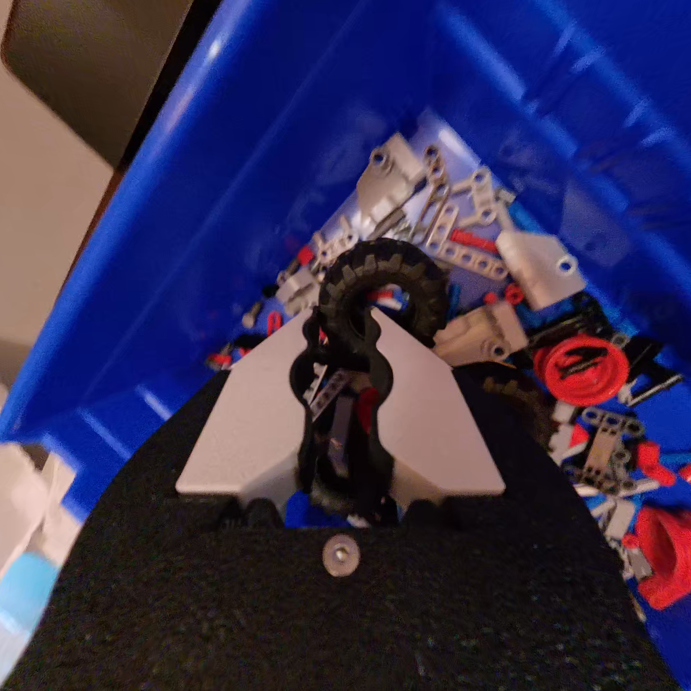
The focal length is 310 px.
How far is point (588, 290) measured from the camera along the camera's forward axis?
5.54 inches

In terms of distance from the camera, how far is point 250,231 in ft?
0.39

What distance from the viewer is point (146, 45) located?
161 mm

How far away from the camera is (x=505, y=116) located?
0.10 m

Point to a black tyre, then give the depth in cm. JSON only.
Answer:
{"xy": [390, 278], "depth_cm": 12.4}

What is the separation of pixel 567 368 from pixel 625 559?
11.7 cm

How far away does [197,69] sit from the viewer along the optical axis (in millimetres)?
63

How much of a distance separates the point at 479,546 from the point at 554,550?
0.01 meters

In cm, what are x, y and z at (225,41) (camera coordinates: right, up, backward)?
(-2.4, 6.1, -6.1)

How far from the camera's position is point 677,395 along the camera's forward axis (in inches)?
5.74

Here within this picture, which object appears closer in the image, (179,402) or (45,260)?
(179,402)

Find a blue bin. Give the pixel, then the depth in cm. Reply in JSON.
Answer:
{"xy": [222, 230], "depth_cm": 10.6}

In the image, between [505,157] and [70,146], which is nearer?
[505,157]

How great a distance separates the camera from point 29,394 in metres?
0.10

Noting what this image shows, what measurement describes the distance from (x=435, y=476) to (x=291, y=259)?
13.4cm

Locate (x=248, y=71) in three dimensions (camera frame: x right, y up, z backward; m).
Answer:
(-0.021, 0.061, -0.068)

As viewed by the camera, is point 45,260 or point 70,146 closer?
point 70,146

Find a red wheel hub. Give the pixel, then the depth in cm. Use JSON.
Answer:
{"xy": [577, 369], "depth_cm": 13.8}

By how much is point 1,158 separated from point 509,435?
32.5 centimetres

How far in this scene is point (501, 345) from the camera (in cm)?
14.0
